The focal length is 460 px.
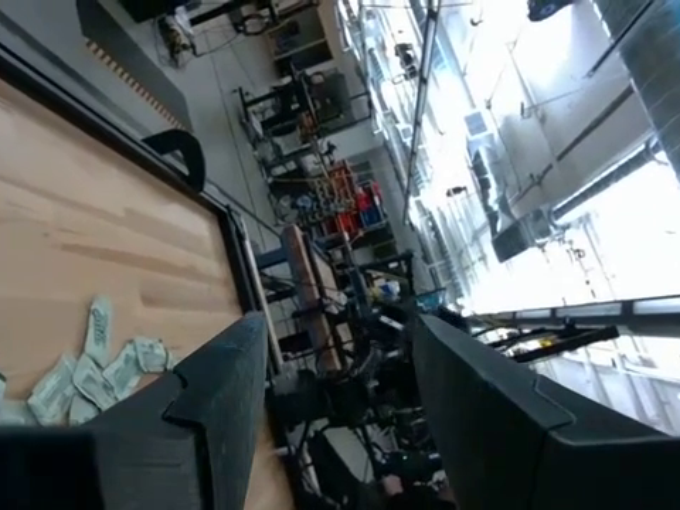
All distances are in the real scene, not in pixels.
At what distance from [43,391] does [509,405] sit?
31.6 cm

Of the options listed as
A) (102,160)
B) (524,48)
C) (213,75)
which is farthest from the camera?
(213,75)

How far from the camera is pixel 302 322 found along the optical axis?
1.793m

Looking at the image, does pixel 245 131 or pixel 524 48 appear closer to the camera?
pixel 524 48

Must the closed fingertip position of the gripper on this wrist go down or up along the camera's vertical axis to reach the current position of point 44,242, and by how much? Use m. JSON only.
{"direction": "up", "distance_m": 0.029}

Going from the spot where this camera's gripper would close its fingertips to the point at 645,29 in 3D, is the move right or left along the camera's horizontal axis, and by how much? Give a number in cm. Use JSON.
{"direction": "right", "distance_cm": 129.1}

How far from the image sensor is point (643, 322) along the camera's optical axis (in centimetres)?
246.9

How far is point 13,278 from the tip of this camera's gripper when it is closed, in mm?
292

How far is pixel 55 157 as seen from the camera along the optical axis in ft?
1.277

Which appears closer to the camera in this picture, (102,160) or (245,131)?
(102,160)

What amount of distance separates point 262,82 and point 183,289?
14.443 feet

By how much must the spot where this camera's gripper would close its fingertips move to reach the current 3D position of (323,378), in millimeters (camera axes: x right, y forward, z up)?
(-31, 675, -192)

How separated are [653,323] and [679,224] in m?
0.833

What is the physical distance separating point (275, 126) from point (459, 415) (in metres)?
4.747

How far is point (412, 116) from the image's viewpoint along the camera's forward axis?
470.2 centimetres

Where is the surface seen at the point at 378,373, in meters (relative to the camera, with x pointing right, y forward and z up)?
(0.062, 0.758, -0.194)

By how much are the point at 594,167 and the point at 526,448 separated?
13.579ft

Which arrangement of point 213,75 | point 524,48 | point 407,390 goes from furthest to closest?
point 213,75 → point 524,48 → point 407,390

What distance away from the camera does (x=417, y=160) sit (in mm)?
4815

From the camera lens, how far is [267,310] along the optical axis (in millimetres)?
901

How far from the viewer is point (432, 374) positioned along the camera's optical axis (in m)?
0.097

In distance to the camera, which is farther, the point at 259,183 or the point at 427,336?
the point at 259,183

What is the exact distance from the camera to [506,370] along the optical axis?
0.259 ft

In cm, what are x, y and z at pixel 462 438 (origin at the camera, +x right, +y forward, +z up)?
(2.2, 8.4, -3.3)

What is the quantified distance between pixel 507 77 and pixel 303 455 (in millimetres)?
4162

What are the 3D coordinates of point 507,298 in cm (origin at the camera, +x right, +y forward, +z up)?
(165.7, 469.3, -43.0)

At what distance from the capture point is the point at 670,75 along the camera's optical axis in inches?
79.00
